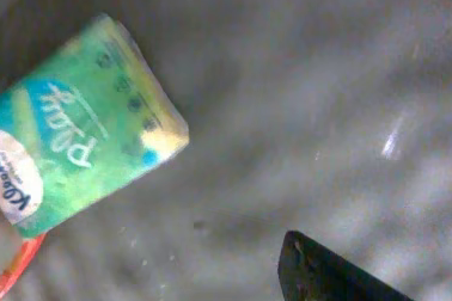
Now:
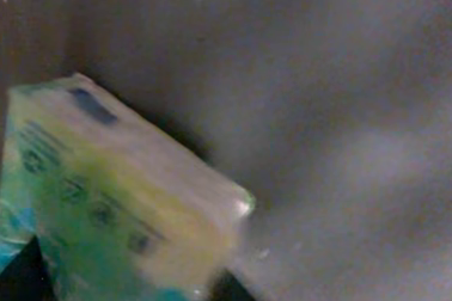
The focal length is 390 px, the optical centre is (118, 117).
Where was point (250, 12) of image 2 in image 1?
[214, 16]
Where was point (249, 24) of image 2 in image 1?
[211, 22]
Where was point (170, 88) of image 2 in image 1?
[156, 44]
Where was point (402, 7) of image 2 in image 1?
[282, 39]
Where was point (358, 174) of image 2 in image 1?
[239, 120]
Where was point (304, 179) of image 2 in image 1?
[211, 117]
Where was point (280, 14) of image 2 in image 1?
[228, 22]
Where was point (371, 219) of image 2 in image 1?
[238, 147]
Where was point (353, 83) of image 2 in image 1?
[251, 69]
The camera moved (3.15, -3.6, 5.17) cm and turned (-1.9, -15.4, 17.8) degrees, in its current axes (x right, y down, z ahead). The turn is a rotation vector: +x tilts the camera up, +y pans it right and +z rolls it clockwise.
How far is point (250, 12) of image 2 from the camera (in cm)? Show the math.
Same point in image 1: (214, 16)
Lens distortion: small
Corrected for the turn = (214, 16) rotated by (1.9, 15.4, -17.8) degrees = (292, -53)
Parallax in y = -53 − 12 = -65 px
Pixels from centre = -53 − 117 = -170 px
Depth = (focal length × move down − pixels from centre × move ahead) / parallax = (390 × (-3.6) − (-170) × 5.17) / (-65) = (-1404 − (-878.9)) / (-65) = -525.1 / (-65) = 8.1 cm
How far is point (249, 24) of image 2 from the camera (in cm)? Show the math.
Same point in image 1: (211, 22)
Lens distortion: small
Corrected for the turn = (211, 22) rotated by (1.9, 15.4, -17.8) degrees = (291, -46)
Parallax in y = -46 − 24 = -70 px
Pixels from centre = -46 − 117 = -163 px
Depth = (focal length × move down − pixels from centre × move ahead) / parallax = (390 × (-3.6) − (-163) × 5.17) / (-70) = (-1404 − (-842.71)) / (-70) = -561.29 / (-70) = 8.0 cm
